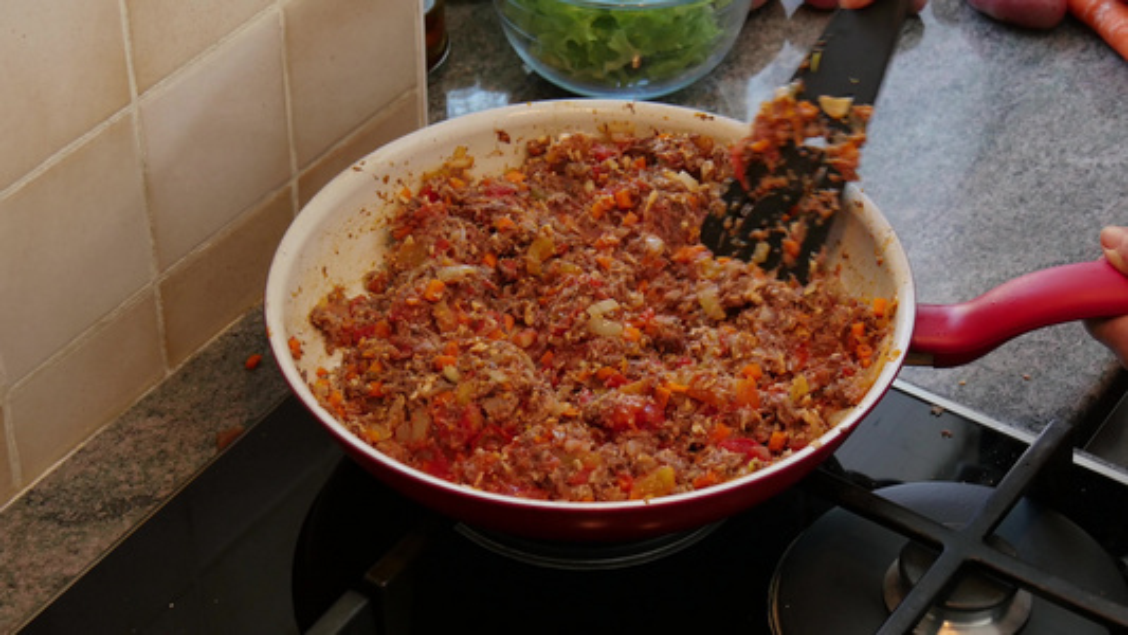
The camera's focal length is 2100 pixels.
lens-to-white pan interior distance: 97.9 cm
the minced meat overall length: 24.3 cm
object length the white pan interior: 27.2 cm
